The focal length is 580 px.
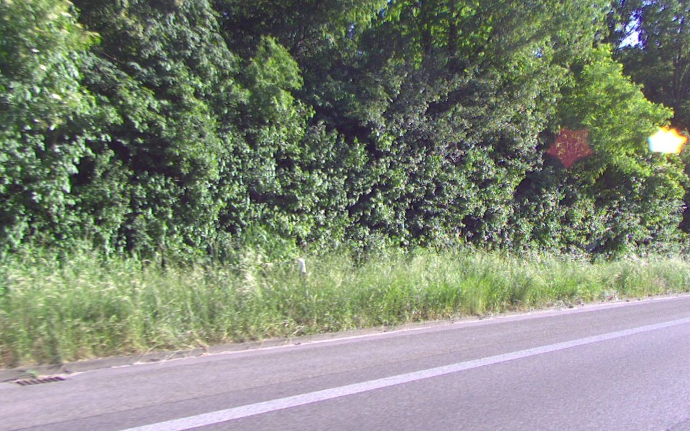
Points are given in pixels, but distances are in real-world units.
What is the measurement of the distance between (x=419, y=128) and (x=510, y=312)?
632 cm

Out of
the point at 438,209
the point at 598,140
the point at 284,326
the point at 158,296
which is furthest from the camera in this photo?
the point at 598,140

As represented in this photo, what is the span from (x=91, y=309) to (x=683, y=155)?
1117 inches

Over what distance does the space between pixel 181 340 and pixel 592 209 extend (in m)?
20.6

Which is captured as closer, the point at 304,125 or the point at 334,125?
the point at 334,125

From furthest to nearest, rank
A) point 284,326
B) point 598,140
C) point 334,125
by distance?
point 598,140 → point 334,125 → point 284,326

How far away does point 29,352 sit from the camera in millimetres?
6868

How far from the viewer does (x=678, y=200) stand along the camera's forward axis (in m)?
30.1

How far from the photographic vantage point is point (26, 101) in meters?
10.1

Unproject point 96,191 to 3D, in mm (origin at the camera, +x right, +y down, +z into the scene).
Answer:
(-4850, -444, 11156)

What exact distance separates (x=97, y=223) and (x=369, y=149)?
8.07 metres

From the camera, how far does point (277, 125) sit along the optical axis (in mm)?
14624

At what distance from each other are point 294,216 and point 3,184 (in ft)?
22.5

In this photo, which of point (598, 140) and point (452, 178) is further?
point (598, 140)

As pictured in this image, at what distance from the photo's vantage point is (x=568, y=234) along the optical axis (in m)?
23.2

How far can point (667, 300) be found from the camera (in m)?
17.4

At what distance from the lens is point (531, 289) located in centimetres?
1457

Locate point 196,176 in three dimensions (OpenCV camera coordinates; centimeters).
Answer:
(-325, -81, 1258)

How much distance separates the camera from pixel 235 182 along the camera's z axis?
43.4 feet

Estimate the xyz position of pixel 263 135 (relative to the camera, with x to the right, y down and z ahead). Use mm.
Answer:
(-2032, -1897, 14490)

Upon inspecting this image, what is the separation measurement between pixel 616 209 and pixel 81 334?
24.0m

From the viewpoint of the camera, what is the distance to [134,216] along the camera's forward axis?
12006mm

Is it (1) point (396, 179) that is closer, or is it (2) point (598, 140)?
(1) point (396, 179)
